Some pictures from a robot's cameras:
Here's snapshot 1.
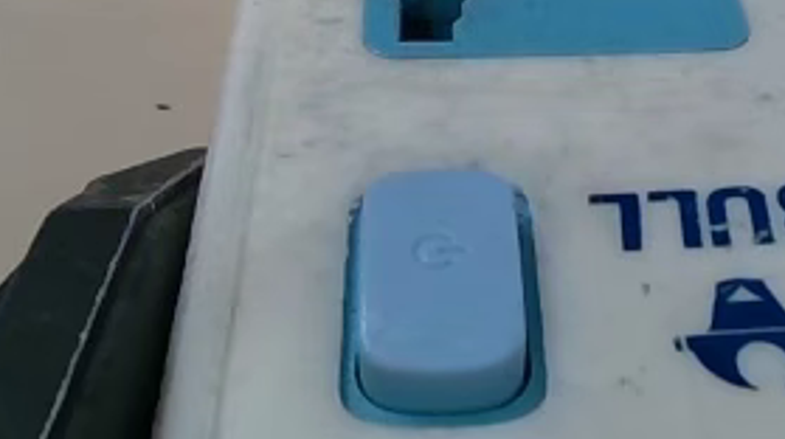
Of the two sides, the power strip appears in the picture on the right.
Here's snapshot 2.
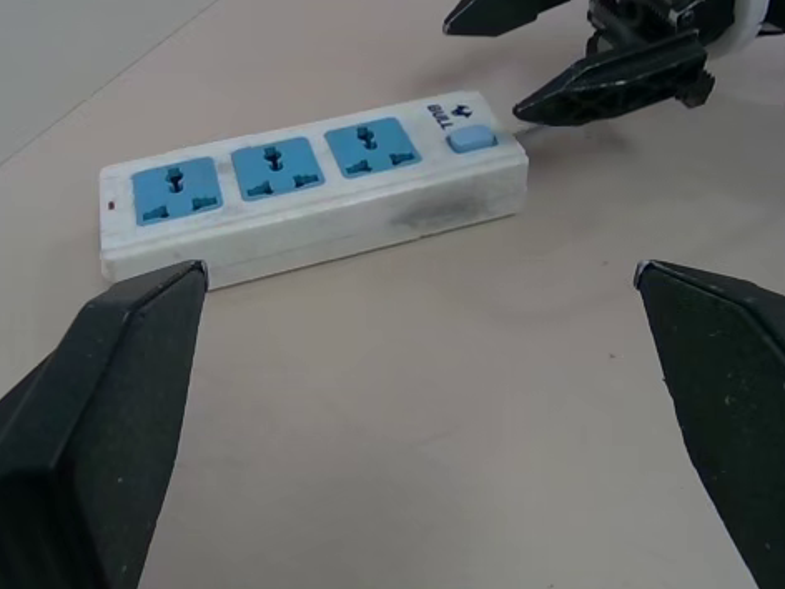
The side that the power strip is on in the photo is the left.
